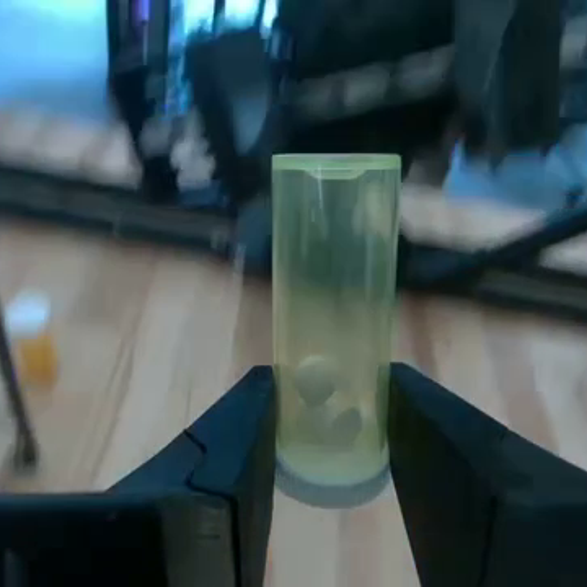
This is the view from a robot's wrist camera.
[request] open gripper how much for the pale yellow bottle at 335,189?
[reply] 0.022 metres.
[request] what is distance of the small orange medicine bottle at 28,310 to the camera
[reply] 0.338 metres.
[request] Whats the length of the pale yellow bottle at 335,189
[reply] 0.059 metres.
